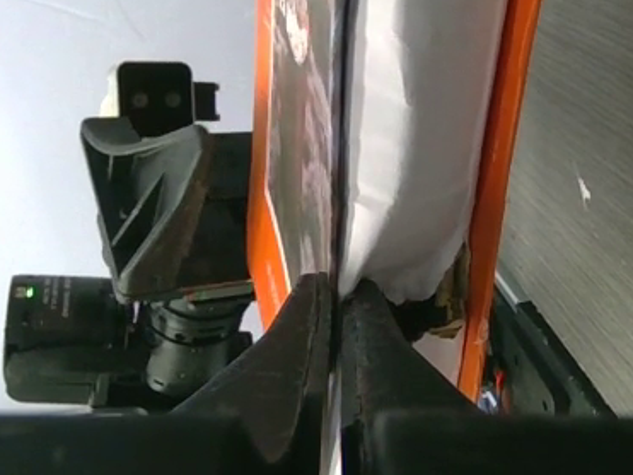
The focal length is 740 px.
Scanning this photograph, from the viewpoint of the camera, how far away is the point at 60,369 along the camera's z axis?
1.294ft

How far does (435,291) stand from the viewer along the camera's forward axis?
140 mm

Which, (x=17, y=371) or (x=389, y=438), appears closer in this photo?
(x=389, y=438)

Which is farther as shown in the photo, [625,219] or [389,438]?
[625,219]

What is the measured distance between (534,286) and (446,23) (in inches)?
12.63

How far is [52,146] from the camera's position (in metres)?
0.654

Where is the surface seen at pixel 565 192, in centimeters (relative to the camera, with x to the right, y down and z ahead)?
(11.8, -2.1, 34.1)

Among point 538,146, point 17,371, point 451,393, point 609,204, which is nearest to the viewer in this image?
point 451,393

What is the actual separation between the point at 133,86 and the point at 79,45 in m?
0.259

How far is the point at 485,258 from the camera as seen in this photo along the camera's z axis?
0.455 feet

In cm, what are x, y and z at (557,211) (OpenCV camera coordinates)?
(11.8, -1.3, 35.5)

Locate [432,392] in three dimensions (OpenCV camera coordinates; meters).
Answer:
(0.014, 0.018, 0.086)

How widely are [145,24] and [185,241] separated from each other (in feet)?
1.260

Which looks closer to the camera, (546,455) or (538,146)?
(546,455)

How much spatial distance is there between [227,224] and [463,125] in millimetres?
227

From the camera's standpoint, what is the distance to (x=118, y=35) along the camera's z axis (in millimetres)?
619

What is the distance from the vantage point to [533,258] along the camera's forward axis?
16.01 inches

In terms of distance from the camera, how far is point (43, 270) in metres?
0.707

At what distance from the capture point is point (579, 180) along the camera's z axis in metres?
0.324

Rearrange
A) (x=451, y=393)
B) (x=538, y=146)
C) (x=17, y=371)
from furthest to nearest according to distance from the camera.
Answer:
(x=17, y=371) → (x=538, y=146) → (x=451, y=393)

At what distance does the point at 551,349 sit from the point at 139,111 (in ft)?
0.831

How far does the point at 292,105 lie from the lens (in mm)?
172

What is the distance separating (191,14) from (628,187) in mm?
443
